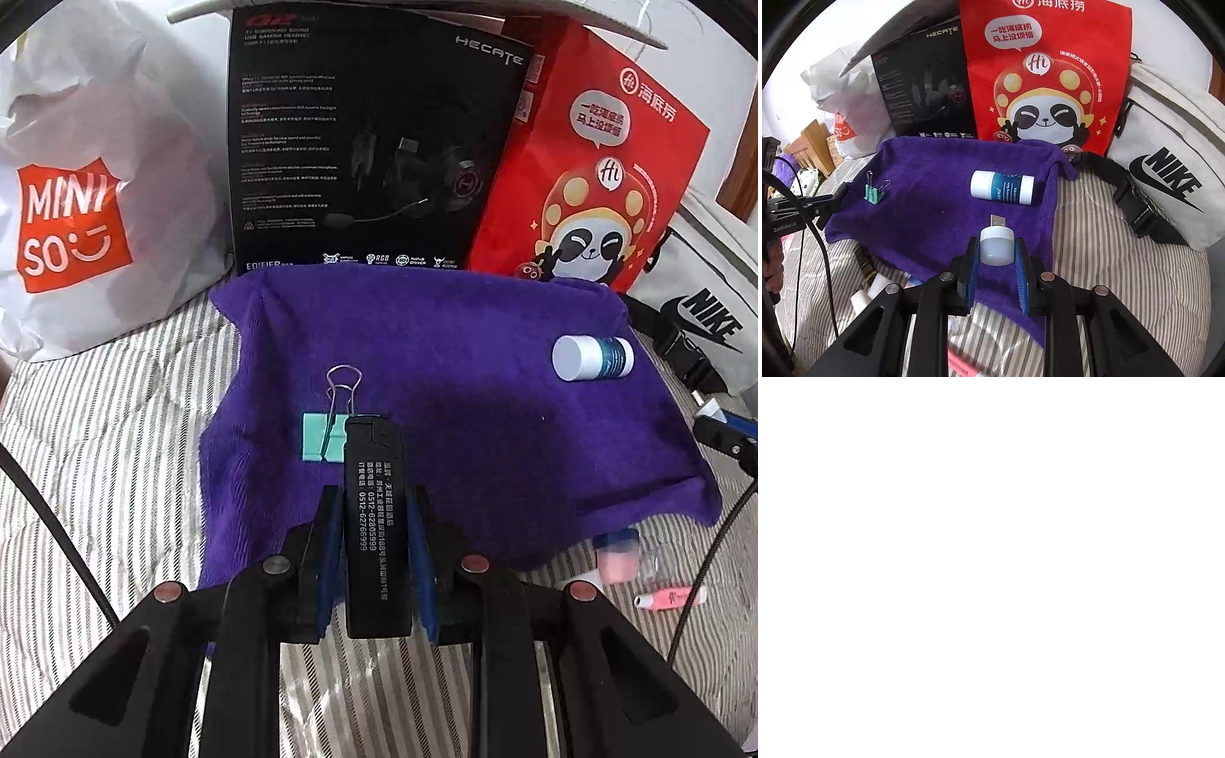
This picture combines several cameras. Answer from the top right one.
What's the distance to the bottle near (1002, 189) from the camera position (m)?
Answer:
0.206 m.
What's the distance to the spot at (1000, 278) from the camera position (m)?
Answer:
0.168 m.
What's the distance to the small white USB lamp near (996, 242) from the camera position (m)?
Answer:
0.111 m.
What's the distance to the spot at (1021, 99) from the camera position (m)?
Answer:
0.224 m.
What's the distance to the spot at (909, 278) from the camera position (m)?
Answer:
0.159 m.
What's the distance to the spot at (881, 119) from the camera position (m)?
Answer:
0.314 m.
